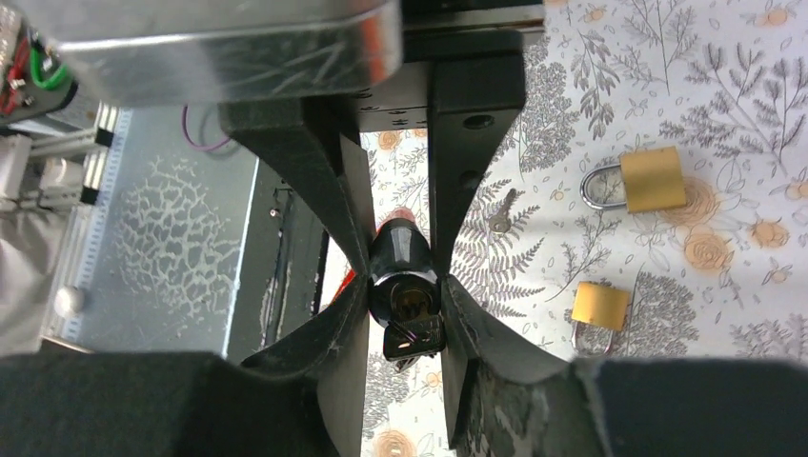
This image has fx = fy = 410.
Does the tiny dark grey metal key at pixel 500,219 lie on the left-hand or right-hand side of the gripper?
right
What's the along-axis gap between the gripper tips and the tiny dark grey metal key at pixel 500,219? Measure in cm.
17.0
